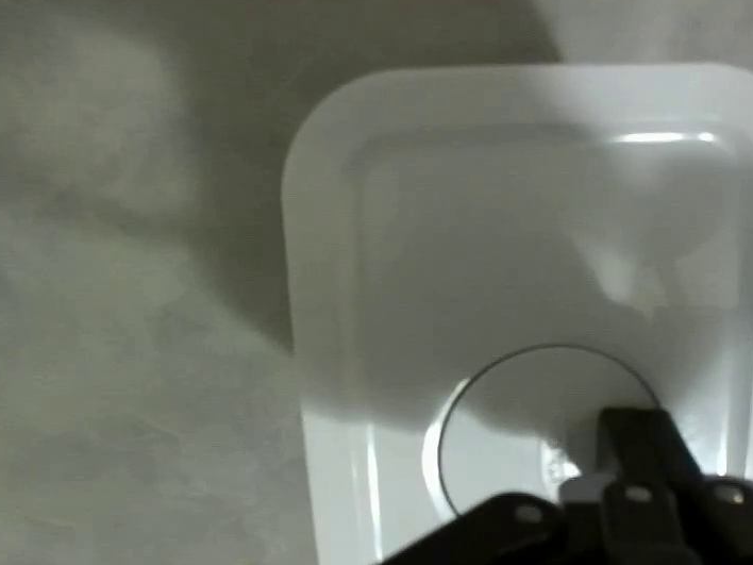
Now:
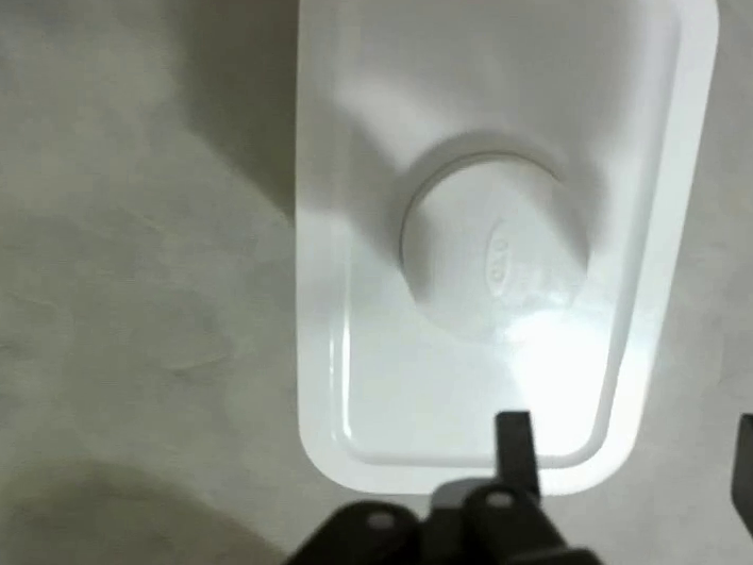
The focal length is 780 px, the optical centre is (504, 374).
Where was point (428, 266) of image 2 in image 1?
hidden
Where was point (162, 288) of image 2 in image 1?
[183, 496]
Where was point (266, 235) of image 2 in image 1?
[290, 429]
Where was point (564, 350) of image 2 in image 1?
out of view
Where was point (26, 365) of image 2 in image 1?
out of view
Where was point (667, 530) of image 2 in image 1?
out of view
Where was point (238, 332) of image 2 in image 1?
[268, 533]
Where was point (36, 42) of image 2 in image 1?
[35, 261]
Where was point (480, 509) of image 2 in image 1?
on the gripper
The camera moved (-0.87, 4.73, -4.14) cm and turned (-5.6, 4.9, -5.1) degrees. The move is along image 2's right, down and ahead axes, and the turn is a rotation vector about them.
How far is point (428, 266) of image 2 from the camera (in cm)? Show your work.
Same point in image 1: hidden, so can't triangulate
Depth by eye ≈ 21.7 cm
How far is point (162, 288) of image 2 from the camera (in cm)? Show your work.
Same point in image 1: (183, 496)
Lens distortion: small
Corrected for the turn = (183, 496) rotated by (5.6, -4.9, 5.1) degrees = (99, 389)
Parallax in y = 389 − 288 = 101 px
Pixels from centre = 389 − 374 = 15 px
Depth = (focal length × move down − pixels from centre × move ahead) ÷ parallax = (780 × 4.73 − 15 × (-4.14)) ÷ 101 = (3689.4 − (-62.1)) ÷ 101 = 3751.5 ÷ 101 = 37.1 cm
